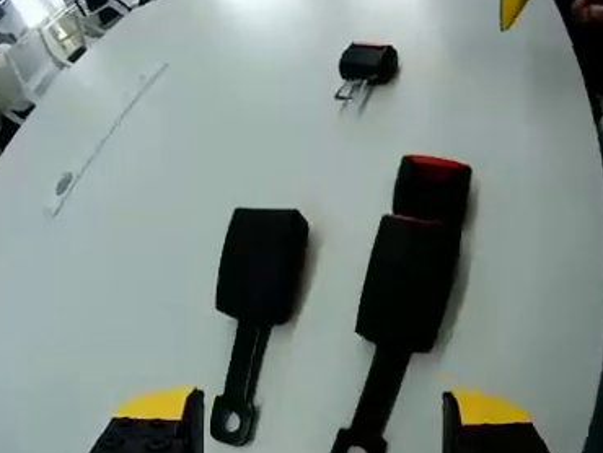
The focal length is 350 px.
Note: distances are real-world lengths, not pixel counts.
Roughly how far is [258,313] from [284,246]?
0.150 feet

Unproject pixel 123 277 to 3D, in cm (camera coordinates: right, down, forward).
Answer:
(-16.2, 4.6, 28.2)

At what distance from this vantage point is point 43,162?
18.41 inches

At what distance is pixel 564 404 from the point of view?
14.1 centimetres

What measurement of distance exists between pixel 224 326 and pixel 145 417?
0.504 feet

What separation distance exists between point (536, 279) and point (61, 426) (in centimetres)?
40.8

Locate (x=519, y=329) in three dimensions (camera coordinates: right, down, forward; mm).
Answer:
(132, 64, 174)

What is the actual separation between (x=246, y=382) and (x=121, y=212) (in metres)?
0.23

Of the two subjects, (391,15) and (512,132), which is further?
(391,15)

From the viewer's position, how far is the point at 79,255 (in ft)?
1.04

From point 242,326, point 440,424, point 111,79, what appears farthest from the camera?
point 111,79

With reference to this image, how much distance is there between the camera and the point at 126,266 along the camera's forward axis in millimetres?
287

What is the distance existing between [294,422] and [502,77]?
1.128 feet

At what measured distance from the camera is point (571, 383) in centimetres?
14.5

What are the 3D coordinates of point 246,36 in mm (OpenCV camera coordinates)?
(-81, -272, 438)

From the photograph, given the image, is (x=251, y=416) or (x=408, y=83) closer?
(x=251, y=416)

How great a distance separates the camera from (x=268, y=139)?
12.26 inches

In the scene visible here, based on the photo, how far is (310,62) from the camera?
1.171ft

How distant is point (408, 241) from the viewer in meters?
0.19

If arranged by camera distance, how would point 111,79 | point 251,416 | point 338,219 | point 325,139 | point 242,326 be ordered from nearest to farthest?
point 251,416 → point 242,326 → point 338,219 → point 325,139 → point 111,79

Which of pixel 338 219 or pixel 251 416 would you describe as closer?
pixel 251 416

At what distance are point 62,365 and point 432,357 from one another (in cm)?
32.1

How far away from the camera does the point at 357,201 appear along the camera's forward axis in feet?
0.82
